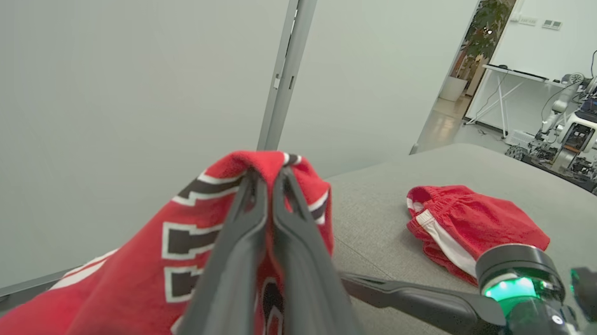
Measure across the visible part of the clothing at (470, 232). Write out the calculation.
True span ≈ 12.0 cm
Edge pixels: (451, 273), (488, 196)
Span in pixels = √((488 − 451)² + (273 − 196)²) = 85 px
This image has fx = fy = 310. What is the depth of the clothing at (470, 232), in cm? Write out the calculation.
Distance = focal length × true span / span in pixels = 310 × 12.0 / 85 = 43.8 cm
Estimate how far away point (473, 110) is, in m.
3.619
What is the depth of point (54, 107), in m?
0.480
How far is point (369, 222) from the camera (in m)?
0.507
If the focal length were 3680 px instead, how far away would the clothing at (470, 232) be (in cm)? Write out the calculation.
Distance = focal length × true span / span in pixels = 3680 × 12.0 / 85 = 519.5 cm
